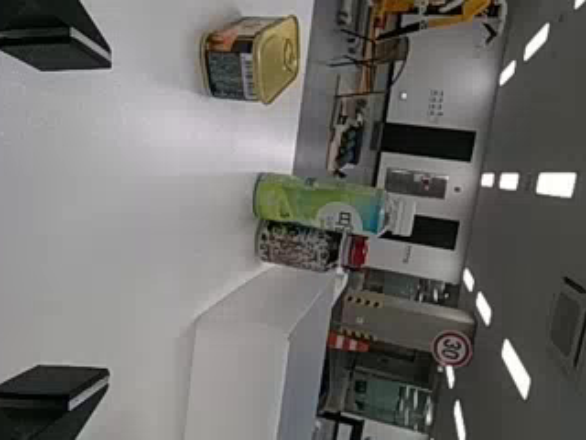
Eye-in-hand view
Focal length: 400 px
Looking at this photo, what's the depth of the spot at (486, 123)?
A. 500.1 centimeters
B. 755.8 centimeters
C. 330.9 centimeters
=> B
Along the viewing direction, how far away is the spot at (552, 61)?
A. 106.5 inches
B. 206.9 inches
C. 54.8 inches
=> B
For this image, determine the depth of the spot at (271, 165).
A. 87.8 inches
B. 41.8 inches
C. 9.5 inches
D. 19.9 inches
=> D
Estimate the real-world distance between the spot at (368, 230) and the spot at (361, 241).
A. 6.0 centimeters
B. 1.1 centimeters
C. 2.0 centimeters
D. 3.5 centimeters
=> A
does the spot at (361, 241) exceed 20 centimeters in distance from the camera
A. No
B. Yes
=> B
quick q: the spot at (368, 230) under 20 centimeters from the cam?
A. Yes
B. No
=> B
